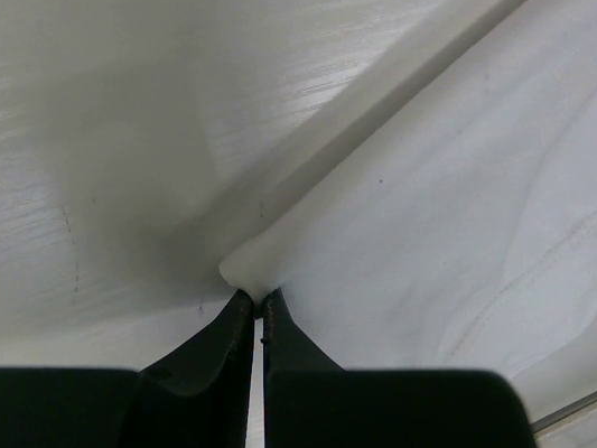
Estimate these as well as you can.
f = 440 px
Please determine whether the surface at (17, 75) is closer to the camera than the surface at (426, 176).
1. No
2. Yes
2.
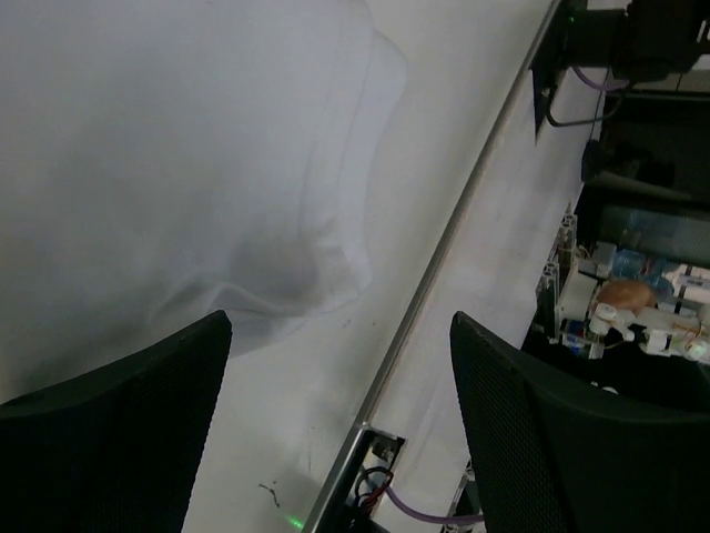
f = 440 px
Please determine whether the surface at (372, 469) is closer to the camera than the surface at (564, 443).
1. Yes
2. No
2.
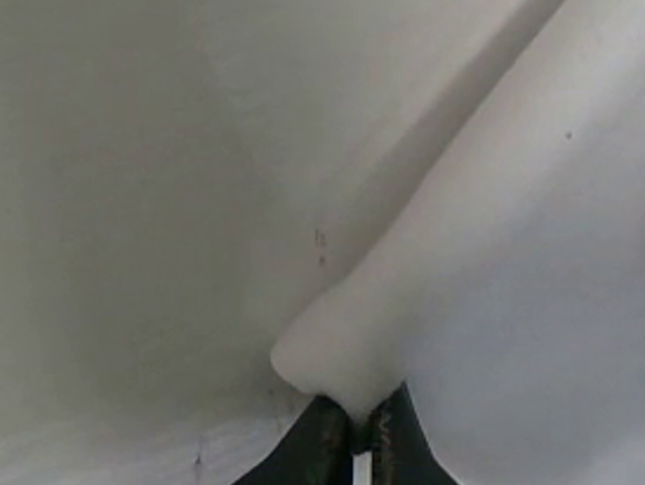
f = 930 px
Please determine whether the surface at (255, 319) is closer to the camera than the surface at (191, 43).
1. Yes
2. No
2.
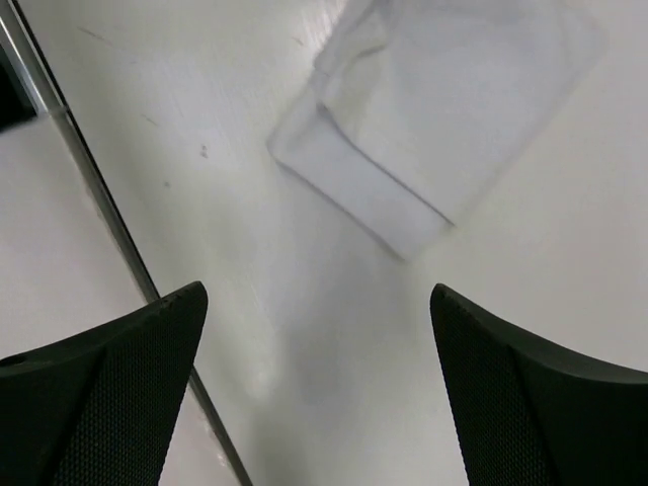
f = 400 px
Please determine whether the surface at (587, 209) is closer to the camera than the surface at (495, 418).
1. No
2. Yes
1.
